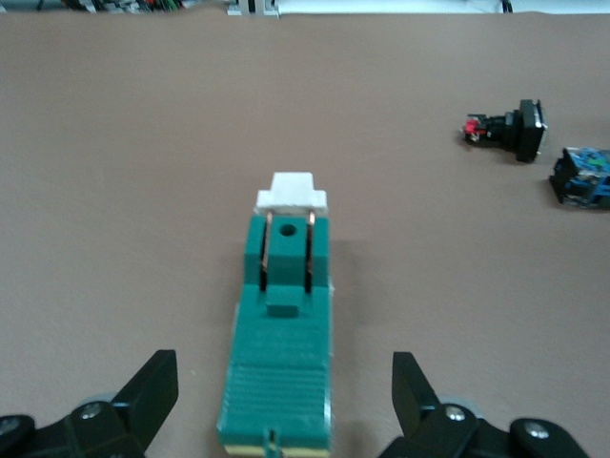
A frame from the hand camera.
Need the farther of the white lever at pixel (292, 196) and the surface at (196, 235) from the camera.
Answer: That would be the surface at (196, 235).
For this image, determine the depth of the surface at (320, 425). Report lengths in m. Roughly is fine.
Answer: Close to 0.14 m.
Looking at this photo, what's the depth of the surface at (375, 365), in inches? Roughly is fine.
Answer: I'd say 7 in.
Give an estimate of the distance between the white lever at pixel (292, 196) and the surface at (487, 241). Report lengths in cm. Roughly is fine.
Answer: Just about 14 cm.
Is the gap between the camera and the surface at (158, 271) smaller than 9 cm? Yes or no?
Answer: No.
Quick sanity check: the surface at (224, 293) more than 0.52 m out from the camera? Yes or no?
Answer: No.
